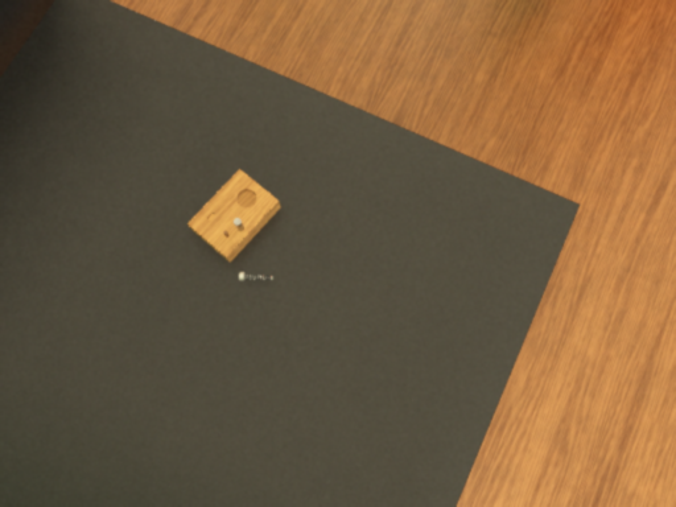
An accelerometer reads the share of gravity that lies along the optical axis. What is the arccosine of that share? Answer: Approximately 15 deg
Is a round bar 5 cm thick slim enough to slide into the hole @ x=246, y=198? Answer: No
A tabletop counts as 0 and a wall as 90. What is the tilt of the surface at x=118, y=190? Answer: Approximately 0 deg
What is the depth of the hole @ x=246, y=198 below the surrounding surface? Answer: Approximately 1 cm
